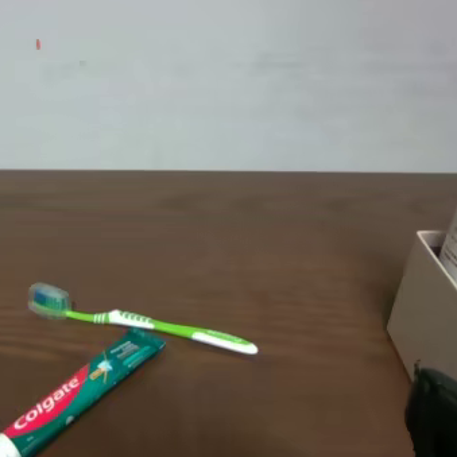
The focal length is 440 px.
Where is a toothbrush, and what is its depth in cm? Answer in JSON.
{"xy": [47, 298], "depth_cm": 35.6}
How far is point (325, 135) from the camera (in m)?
0.59
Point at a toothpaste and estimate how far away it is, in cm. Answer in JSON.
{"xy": [33, 432], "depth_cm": 25.3}
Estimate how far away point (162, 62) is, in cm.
54.4
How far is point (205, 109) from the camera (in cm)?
57.3
